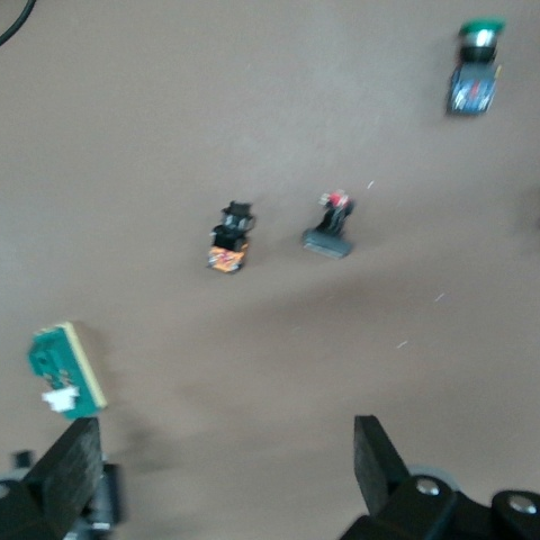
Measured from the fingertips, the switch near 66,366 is 421 millimeters away.
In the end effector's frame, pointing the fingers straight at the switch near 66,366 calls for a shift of 213 millimeters to the left and 95 millimeters down.
